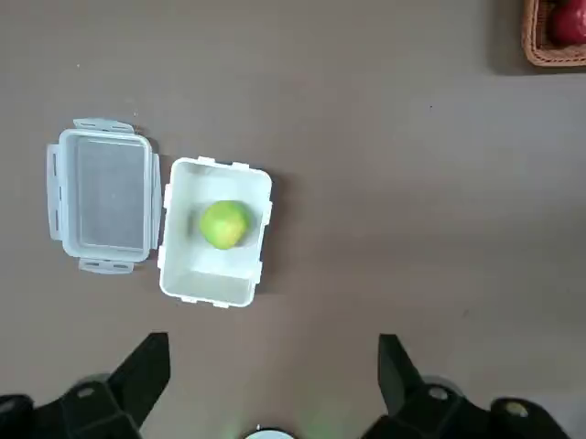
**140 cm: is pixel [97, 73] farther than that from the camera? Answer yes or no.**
No.

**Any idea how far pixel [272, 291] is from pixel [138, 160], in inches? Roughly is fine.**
My estimate is 13 in.

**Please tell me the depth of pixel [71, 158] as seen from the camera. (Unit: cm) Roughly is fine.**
Estimated at 61 cm.

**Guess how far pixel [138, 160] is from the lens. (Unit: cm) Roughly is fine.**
That's 62 cm.

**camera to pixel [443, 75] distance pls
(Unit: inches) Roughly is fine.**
Approximately 24 in.

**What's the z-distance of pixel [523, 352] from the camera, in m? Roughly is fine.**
Somewhere near 0.70 m.

